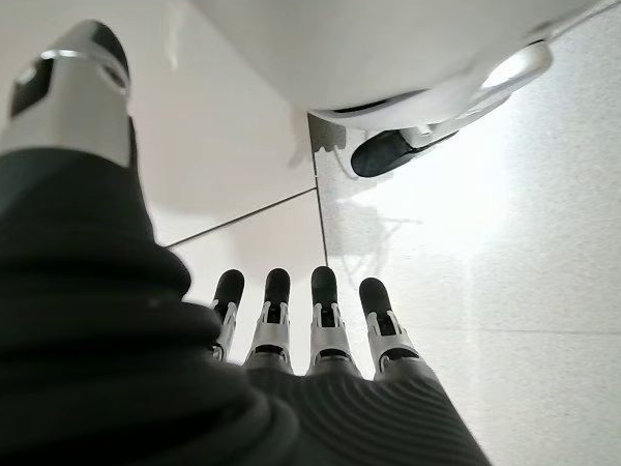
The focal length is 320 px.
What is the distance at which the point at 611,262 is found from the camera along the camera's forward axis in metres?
0.53

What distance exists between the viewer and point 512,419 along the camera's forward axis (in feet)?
2.05

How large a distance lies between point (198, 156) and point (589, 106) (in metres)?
0.55

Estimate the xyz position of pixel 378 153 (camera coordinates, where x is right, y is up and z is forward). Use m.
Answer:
(0.105, 0.125, 0.512)

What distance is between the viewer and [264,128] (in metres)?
0.35

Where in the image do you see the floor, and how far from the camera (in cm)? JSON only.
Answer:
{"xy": [518, 255], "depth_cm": 55.5}

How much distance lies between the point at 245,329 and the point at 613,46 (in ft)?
1.97

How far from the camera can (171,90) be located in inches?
8.33

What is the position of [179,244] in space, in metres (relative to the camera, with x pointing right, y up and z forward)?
(-0.089, -0.008, 0.217)

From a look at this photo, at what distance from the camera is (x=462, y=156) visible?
0.54 m

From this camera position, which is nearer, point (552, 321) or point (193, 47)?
point (193, 47)

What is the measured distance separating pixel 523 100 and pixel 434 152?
0.13 m

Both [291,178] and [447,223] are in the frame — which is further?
[447,223]

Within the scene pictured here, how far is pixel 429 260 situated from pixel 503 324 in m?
0.16

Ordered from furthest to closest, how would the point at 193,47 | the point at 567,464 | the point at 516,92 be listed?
the point at 567,464, the point at 516,92, the point at 193,47

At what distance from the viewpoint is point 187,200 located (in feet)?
0.74

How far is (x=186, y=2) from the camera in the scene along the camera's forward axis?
0.23 metres

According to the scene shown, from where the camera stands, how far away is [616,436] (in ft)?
1.94
